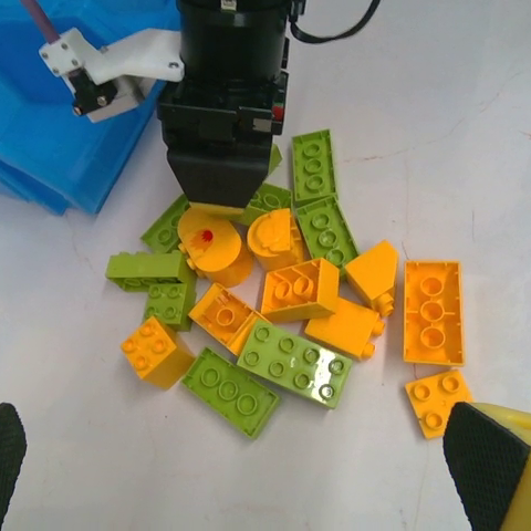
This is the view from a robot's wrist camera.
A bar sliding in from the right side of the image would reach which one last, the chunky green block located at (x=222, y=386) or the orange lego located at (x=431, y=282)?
The chunky green block.
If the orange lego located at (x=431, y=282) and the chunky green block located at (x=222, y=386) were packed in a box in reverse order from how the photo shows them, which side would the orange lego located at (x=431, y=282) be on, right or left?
Left.
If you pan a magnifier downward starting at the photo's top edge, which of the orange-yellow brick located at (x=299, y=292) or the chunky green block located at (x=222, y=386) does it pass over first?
The orange-yellow brick.
